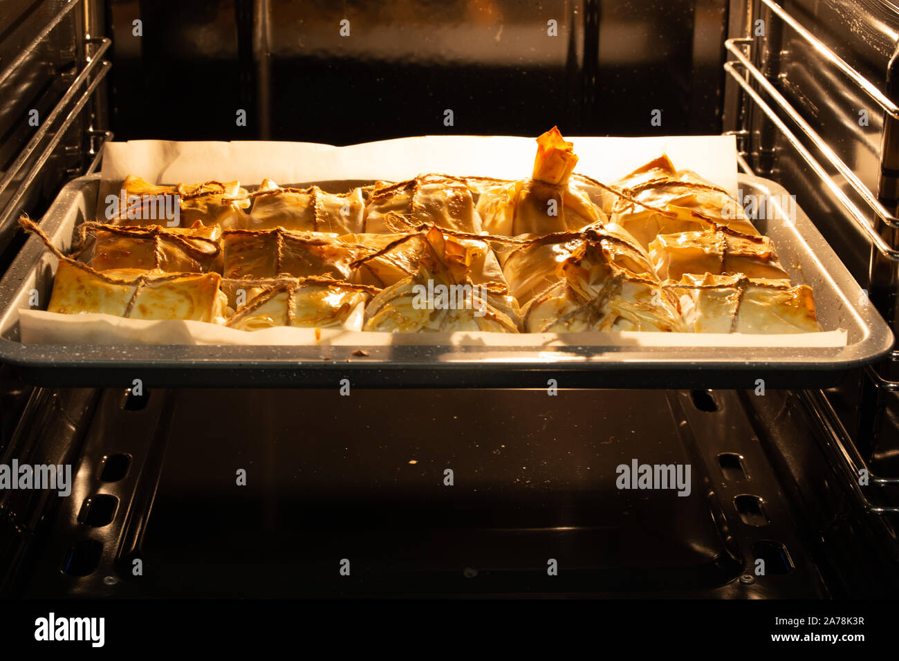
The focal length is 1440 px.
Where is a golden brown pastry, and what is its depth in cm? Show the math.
Pixel: (137, 294)
Edges: (54, 287), (225, 299)
Apparent size = sqrt((225 - 54)^2 + (299 - 287)^2) = 171 px
Actual size ≈ 7.2 cm
Depth = focal length * actual size / apparent size = 1440 * 7.2 / 171 = 60.6 cm
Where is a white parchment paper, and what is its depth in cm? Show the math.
Pixel: (385, 167)
Edges: (20, 319), (844, 331)
Apparent size = sqrt((844 - 20)^2 + (331 - 319)^2) = 824 px
Actual size ≈ 41.9 cm
Depth = focal length * actual size / apparent size = 1440 * 41.9 / 824 = 73.2 cm
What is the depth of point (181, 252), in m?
0.652
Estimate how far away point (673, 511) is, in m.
0.611
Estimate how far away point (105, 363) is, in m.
0.550
